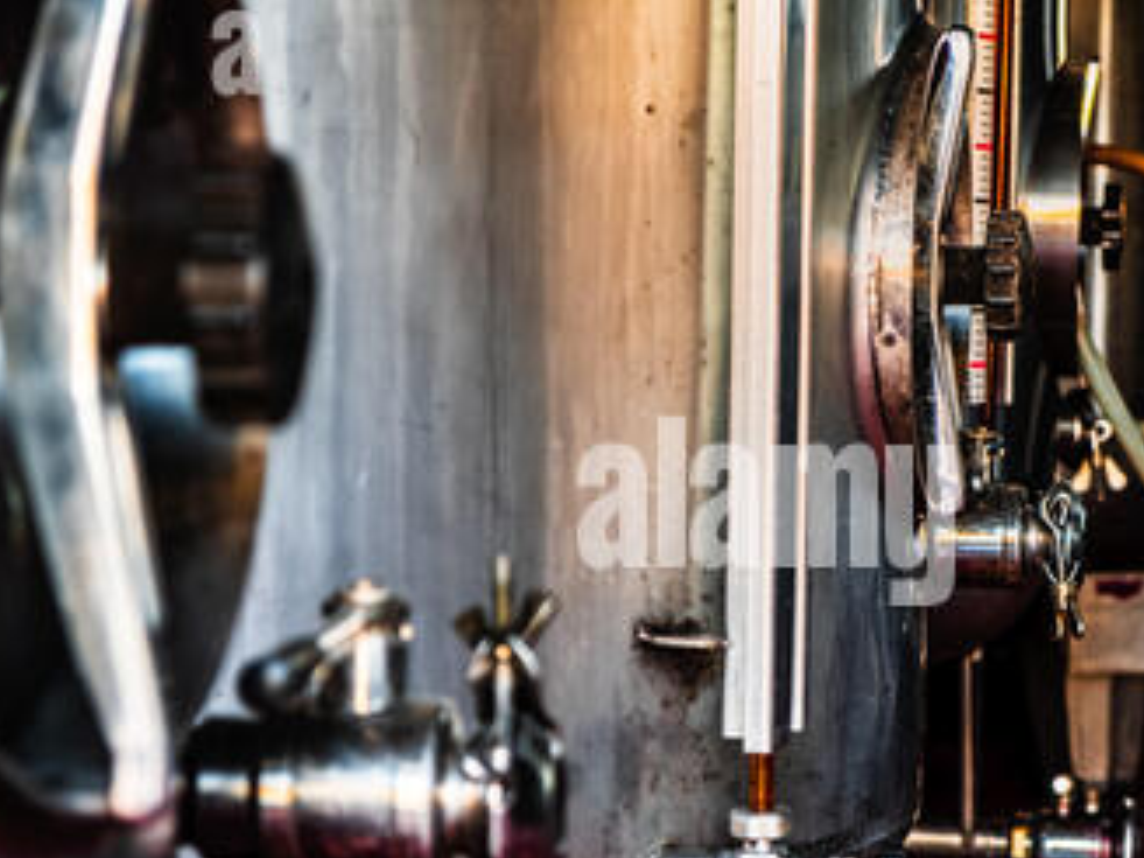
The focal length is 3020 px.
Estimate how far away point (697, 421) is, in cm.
165.9
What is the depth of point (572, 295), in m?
1.599
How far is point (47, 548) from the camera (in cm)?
122.4
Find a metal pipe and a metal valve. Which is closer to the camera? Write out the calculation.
Metal pipe: pixel (970, 740), depth: about 269.9 cm
Metal valve: pixel (386, 758), depth: about 134.4 cm
Compare the depths: 134.4 < 269.9
Closer to the camera: metal valve
